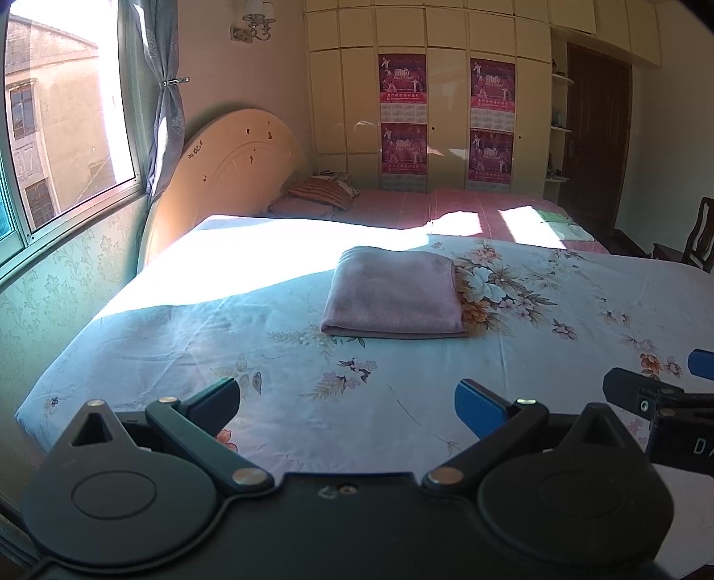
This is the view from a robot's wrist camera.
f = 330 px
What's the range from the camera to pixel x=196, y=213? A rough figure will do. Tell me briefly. 1.3 m, roughly.
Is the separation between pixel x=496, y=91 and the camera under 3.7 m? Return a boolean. true
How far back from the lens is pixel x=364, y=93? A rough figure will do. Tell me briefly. Maybe 2.4 m.
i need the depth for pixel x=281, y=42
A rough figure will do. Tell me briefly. It's roughly 1.8 m from the lens.
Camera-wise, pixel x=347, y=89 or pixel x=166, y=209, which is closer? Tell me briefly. Pixel x=166, y=209 is closest.
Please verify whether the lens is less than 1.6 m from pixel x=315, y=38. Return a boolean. false
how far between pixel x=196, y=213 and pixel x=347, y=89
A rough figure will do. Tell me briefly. Straight line: 1.9 m.
